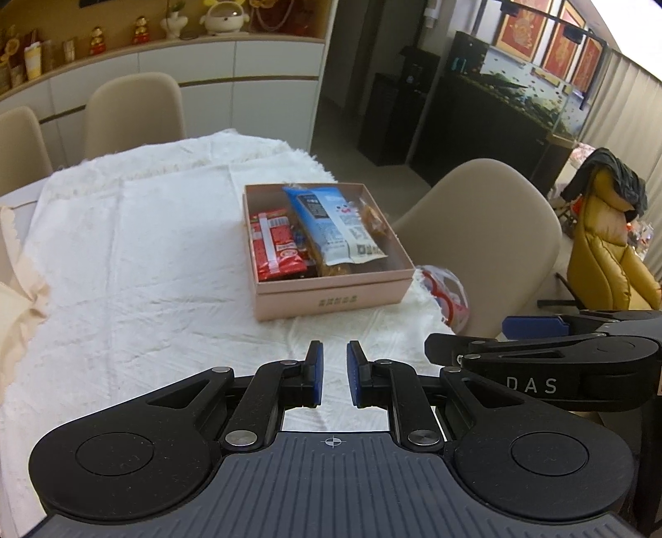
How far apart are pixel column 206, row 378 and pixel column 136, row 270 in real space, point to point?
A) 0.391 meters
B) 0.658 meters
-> A)
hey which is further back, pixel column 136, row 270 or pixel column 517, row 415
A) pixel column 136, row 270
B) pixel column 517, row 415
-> A)
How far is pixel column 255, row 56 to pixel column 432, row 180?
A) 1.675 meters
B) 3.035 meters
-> A)
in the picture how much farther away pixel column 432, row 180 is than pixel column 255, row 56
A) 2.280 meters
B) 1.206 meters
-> B)
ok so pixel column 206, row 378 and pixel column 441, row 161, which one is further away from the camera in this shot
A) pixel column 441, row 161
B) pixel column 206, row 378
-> A)
